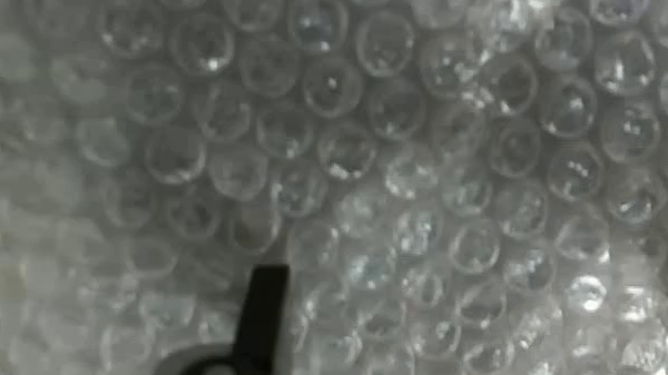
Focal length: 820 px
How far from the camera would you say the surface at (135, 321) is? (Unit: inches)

6.5 inches

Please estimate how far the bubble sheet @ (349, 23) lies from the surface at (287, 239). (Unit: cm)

4.3 centimeters

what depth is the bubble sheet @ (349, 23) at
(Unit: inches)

5.7 inches

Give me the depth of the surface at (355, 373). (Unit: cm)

16.4 centimeters

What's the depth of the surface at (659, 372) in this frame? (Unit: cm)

16.2 centimeters

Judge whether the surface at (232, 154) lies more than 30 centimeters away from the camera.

no

